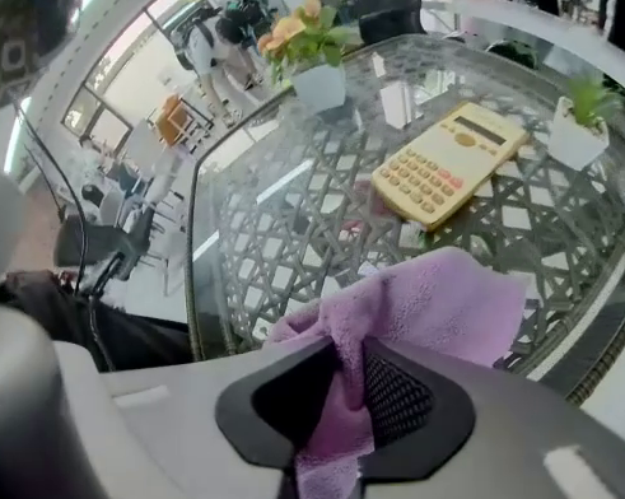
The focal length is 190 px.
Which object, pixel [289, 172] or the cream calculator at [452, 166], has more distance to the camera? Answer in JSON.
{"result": "pixel [289, 172]"}
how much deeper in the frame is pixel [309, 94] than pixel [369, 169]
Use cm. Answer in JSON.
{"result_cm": 3.2}
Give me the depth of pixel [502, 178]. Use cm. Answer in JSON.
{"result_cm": 12.3}
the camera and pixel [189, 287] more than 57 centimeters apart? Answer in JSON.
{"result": false}
